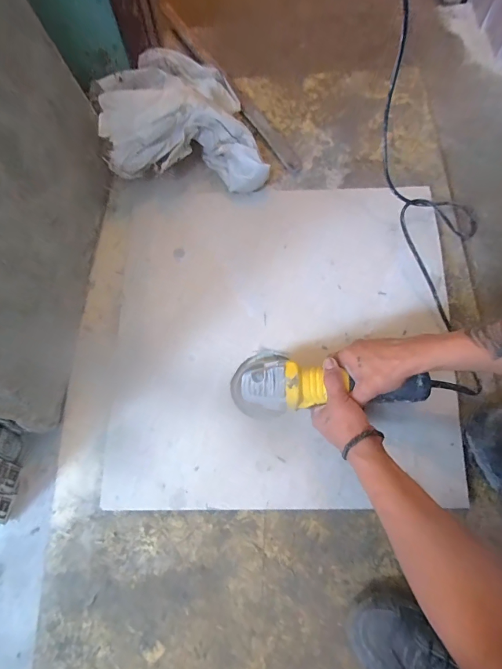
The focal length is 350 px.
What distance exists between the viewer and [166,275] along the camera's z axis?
0.668 metres

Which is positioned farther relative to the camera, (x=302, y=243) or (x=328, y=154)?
(x=328, y=154)

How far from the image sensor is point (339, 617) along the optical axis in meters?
0.471

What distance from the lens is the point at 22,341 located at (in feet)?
1.695

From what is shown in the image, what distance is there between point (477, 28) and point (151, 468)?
1.213 metres

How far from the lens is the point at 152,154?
665 mm

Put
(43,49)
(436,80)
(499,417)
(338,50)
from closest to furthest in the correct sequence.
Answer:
(499,417) < (43,49) < (436,80) < (338,50)

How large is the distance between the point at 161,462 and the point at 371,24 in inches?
45.72

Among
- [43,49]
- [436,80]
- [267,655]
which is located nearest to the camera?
[267,655]

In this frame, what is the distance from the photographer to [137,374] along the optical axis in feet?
1.997

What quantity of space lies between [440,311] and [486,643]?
47.1 cm

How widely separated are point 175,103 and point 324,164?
12.23 inches

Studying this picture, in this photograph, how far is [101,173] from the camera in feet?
2.326

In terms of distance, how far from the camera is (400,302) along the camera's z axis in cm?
62.6

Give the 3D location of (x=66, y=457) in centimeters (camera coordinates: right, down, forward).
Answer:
(-30.4, 20.4, 56.9)

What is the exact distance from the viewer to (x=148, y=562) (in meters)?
0.505

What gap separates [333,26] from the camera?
3.358 ft

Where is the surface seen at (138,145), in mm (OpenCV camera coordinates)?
(-198, -329, 642)

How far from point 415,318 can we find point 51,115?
0.688m

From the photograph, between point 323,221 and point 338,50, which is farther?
point 338,50

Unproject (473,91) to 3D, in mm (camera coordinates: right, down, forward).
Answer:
(508, -550, 839)

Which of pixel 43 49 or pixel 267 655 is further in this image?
pixel 43 49

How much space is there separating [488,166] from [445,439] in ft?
1.952
